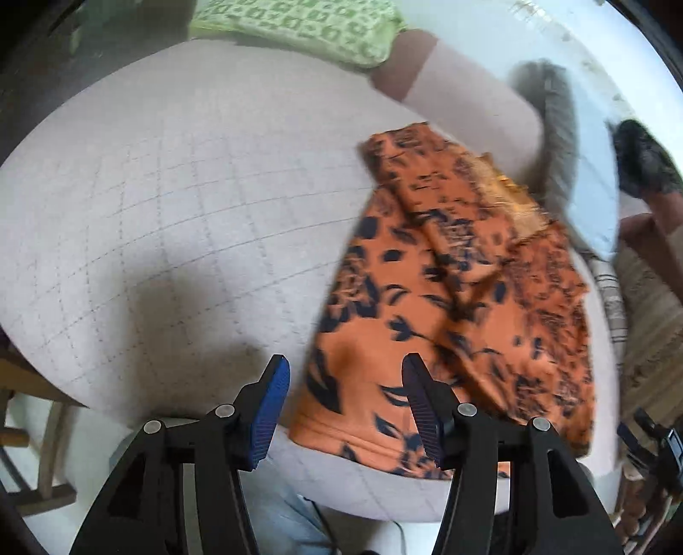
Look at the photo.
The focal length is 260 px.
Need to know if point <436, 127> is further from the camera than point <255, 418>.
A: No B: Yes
B
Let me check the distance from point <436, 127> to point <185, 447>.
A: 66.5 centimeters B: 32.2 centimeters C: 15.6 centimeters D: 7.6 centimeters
A
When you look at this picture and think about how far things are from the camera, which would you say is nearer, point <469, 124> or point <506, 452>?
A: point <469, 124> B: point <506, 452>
B
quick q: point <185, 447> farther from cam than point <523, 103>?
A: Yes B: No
B
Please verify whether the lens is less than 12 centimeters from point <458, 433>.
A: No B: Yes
B
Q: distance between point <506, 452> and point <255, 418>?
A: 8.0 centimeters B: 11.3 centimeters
A
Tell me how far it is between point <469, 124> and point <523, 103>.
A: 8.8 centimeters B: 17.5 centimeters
B
